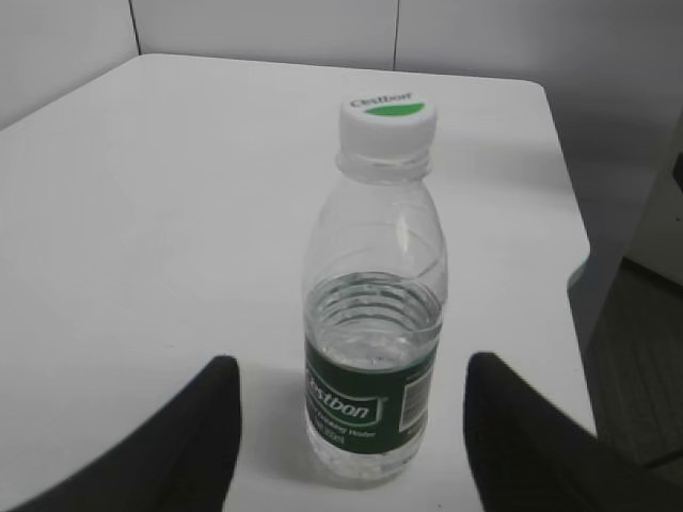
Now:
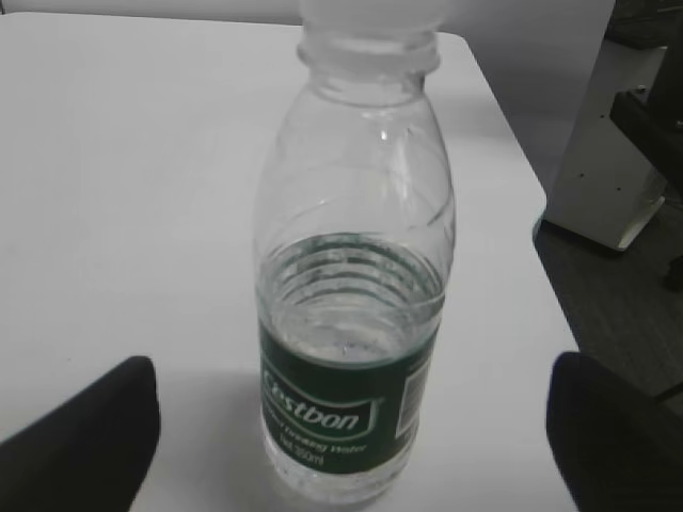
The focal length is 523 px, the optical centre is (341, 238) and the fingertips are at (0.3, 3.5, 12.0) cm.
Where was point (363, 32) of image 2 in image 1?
[376, 154]
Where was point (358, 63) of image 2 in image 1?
[373, 172]
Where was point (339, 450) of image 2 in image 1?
[355, 433]
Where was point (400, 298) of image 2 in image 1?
[416, 324]
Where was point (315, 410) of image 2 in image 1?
[337, 400]
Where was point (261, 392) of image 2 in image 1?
[305, 386]
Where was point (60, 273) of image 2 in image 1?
[167, 281]
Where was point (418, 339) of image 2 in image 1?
[420, 356]
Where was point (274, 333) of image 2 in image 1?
[315, 344]
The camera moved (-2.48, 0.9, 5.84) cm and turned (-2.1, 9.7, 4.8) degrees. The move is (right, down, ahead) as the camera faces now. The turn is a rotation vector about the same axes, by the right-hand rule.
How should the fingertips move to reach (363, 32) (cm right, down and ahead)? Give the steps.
In image 1: (376, 154)
Lens distortion: small
Without the rotation = (376, 154) rotated by (2.1, -9.7, -4.8) degrees = (279, 135)
Disparity in y = 135 − 32 = 103 px
Pixels from centre = 135 − 238 = -103 px
Depth = (focal length × move down − pixels from centre × move ahead) / disparity = (523 × 0.9 − (-103) × 5.84) / 103 = (470.7 − (-601.52)) / 103 = 1072.22 / 103 = 10.4 cm
Right of the camera = (x − centre x) × depth / focal length = (363 − 341) × 10.4 / 523 = 0.4 cm
Down from the camera = (y − centre y) × depth / focal length = (32 − 238) × 10.4 / 523 = -4.1 cm
Offset = (right, down, depth) − fingertips = (0.4, -4.1, 10.4) − (0.3, 3.5, 12.0) = (0.1, -7.6, -1.6) cm
Would the fingertips close on that exact spot? no
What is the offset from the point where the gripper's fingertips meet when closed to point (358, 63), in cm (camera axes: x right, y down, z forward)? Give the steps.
In image 1: (373, 172)
Lens distortion: small
Without the rotation = (373, 172) rotated by (2.1, -9.7, -4.8) degrees = (278, 153)
Disparity in y = 153 − 63 = 90 px
Pixels from centre = 153 − 238 = -85 px
Depth = (focal length × move down − pixels from centre × move ahead) / disparity = (523 × 0.9 − (-85) × 5.84) / 90 = (470.7 − (-496.4)) / 90 = 967.1 / 90 = 10.7 cm
Right of the camera = (x − centre x) × depth / focal length = (358 − 341) × 10.7 / 523 = 0.3 cm
Down from the camera = (y − centre y) × depth / focal length = (63 − 238) × 10.7 / 523 = -3.6 cm
Offset = (right, down, depth) − fingertips = (0.3, -3.6, 10.7) − (0.3, 3.5, 12.0) = (0.0, -7.1, -1.3) cm
Would the fingertips close on that exact spot? no
